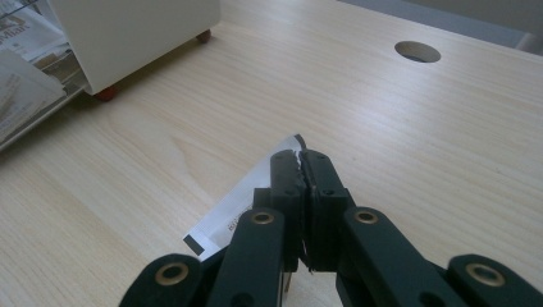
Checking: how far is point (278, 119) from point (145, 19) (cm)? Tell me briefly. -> I get 12.7 cm.
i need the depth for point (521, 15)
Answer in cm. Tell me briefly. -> Approximately 108.4 cm.
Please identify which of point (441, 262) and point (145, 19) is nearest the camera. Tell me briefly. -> That's point (441, 262).
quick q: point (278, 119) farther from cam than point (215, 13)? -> no
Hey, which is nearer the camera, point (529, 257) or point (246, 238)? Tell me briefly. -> That would be point (246, 238).
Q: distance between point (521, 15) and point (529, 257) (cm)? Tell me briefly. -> About 138.4 cm, straight-line.
